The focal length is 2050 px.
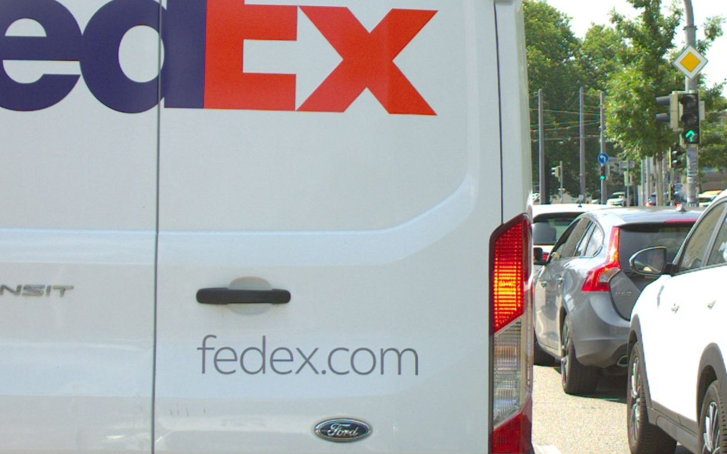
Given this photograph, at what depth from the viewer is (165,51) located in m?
5.19

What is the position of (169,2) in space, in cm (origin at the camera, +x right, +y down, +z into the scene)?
(-49, -57, 523)

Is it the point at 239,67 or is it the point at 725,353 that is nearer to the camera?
the point at 239,67

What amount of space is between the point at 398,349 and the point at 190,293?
543 mm

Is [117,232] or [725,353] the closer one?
[117,232]

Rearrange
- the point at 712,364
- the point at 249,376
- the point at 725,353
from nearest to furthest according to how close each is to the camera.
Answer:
the point at 249,376 → the point at 725,353 → the point at 712,364

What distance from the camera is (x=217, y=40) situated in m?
5.21

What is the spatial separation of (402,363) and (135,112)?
3.04ft

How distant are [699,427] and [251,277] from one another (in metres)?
5.44

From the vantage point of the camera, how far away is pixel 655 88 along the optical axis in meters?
41.0

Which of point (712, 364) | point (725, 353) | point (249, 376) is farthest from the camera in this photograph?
point (712, 364)

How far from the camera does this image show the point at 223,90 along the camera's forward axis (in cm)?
520

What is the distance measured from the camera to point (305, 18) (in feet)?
17.2

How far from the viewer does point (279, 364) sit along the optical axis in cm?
516

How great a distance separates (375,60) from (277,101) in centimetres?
27

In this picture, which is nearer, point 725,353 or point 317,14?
point 317,14

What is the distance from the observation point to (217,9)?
520cm

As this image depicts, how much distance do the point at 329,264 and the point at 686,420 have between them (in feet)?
19.0

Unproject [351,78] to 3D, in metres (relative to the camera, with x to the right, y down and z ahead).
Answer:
(-0.03, -0.38, 5.25)

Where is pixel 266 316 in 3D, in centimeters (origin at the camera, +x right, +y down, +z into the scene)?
(-24, 22, 513)

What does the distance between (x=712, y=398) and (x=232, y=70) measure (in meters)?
5.15

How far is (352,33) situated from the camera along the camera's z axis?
525cm

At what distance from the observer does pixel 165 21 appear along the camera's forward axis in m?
5.18
